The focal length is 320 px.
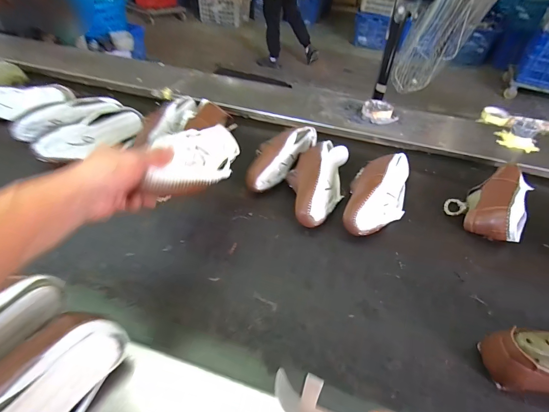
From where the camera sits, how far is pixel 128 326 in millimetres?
444

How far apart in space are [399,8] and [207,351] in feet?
3.545

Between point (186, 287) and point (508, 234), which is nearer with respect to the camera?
point (186, 287)

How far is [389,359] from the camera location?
17.53 inches

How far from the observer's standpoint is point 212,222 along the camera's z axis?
62.1 cm

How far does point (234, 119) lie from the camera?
3.040 feet

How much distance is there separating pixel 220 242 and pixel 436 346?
0.382 meters

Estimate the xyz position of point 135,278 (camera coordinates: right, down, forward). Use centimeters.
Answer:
(-22.5, 11.8, 51.5)

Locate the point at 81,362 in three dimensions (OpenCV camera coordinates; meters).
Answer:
(-0.201, 0.163, 0.331)

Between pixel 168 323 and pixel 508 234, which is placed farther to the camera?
pixel 508 234

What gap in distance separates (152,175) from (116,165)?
5.2 cm

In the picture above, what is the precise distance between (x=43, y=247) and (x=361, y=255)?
1.565 ft

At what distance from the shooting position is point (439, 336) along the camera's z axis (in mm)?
473

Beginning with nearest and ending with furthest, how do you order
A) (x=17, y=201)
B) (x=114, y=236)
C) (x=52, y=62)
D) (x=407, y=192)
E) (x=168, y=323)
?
(x=17, y=201) < (x=168, y=323) < (x=114, y=236) < (x=407, y=192) < (x=52, y=62)

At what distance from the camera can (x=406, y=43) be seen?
39.98 inches

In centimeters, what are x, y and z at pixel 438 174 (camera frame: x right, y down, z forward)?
(41.1, -7.9, 79.6)

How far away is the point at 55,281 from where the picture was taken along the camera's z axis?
0.416 meters

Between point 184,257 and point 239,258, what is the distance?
9.5cm

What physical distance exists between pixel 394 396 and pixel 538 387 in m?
0.173

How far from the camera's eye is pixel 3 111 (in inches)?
33.22

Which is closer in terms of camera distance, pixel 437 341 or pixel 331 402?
pixel 331 402

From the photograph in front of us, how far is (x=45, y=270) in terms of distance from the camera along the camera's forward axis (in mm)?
537

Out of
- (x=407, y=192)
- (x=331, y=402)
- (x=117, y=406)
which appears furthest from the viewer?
(x=407, y=192)
